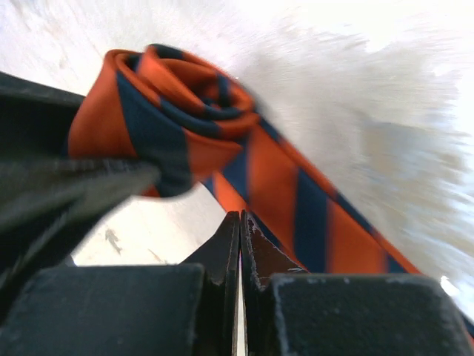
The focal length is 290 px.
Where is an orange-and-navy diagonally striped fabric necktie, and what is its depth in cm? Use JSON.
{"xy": [160, 105], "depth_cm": 9.5}
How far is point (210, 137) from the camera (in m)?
0.110
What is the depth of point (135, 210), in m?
0.220
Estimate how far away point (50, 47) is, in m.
0.225
